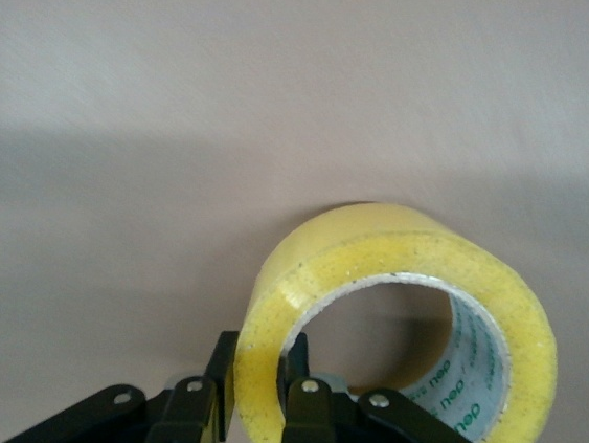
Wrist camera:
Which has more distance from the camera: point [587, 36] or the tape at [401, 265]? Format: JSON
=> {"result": "point [587, 36]"}
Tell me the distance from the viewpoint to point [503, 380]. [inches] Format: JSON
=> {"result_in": 5.3}
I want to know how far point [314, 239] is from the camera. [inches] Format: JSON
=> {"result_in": 5.7}
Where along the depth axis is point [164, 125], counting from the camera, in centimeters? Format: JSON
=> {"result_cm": 17.5}
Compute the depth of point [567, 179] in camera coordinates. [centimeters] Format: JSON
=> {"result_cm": 17.7}
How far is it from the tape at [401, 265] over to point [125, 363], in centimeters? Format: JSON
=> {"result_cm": 14.7}
